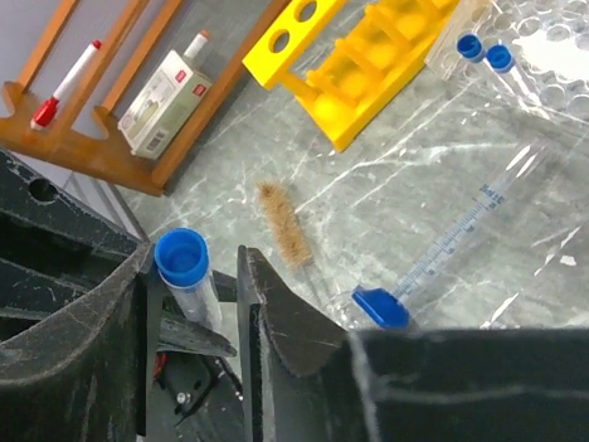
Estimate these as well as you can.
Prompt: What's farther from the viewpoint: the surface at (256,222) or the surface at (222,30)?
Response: My answer is the surface at (222,30).

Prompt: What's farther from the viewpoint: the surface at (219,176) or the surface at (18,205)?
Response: My answer is the surface at (219,176).

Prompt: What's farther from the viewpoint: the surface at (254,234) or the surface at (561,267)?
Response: My answer is the surface at (254,234).

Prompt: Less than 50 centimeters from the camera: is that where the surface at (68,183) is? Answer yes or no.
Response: no

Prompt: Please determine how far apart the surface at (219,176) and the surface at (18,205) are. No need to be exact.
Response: Just about 42 centimeters.

